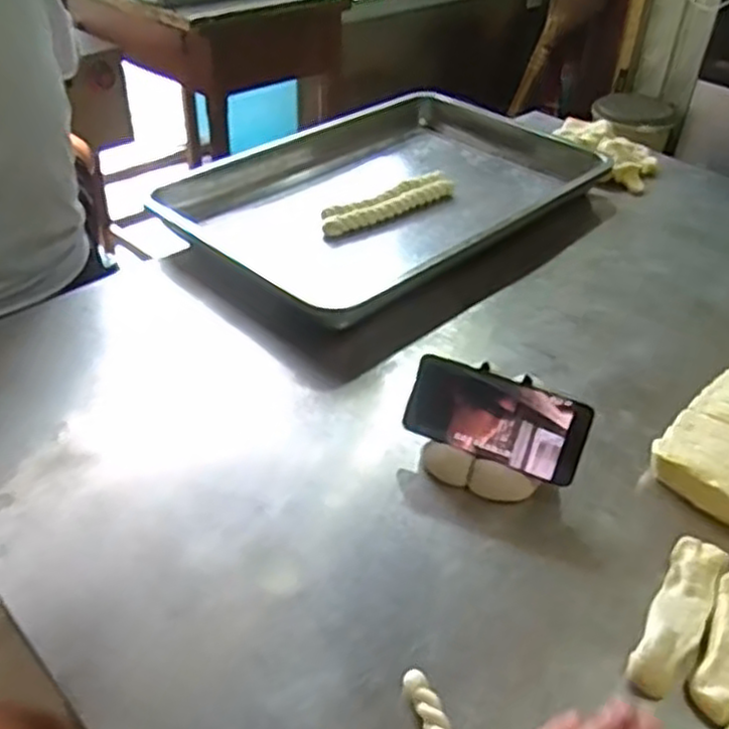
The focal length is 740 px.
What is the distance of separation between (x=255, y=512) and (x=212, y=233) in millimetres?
533

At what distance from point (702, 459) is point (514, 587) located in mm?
221

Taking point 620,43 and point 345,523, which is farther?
point 620,43

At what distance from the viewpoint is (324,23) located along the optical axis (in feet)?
5.338

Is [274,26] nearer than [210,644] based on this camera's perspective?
No

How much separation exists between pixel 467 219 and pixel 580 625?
0.683m

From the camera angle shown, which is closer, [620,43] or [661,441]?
[661,441]

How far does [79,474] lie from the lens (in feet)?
2.313

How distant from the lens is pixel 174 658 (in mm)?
558

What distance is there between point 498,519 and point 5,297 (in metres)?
0.816

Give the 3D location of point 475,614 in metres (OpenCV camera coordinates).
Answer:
(0.086, 0.193, 0.572)

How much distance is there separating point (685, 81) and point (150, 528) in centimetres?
243.1

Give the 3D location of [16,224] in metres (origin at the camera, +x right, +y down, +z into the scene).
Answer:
(-0.499, -0.201, 1.065)

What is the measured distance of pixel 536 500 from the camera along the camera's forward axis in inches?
26.81

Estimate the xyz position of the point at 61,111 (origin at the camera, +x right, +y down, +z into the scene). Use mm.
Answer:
(-429, -359, 1052)

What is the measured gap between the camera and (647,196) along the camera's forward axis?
1.178 meters

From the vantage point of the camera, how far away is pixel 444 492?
686mm

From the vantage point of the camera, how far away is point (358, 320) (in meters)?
0.871

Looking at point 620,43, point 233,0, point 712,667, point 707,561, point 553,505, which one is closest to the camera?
point 712,667

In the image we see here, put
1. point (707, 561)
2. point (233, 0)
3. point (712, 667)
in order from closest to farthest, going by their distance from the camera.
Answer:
point (712, 667) < point (707, 561) < point (233, 0)

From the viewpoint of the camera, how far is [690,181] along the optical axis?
1.210 metres

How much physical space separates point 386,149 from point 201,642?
953mm

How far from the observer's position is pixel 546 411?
661 millimetres
